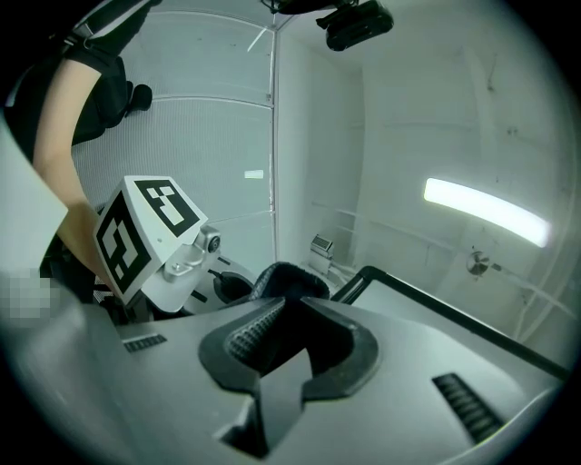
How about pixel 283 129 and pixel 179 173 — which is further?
pixel 283 129

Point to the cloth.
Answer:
[285,278]

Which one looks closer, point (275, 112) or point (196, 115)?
point (196, 115)

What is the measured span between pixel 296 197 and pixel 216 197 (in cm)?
95.7

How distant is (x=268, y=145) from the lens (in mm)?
1291

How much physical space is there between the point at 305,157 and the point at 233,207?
3.391 ft

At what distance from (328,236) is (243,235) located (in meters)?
1.315

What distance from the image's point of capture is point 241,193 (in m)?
1.355

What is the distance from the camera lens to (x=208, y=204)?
1.194 meters

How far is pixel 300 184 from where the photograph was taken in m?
1.694

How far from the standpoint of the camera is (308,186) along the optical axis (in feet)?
5.789

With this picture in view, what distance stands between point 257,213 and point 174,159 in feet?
3.219

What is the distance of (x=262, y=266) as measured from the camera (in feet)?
6.222

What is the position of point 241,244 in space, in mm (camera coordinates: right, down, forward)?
(-590, 165, 1570)

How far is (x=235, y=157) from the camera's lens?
1.167 m

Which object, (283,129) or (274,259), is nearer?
(283,129)

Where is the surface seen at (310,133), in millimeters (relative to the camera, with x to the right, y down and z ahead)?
(232, -1172, 1455)

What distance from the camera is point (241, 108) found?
0.979 meters
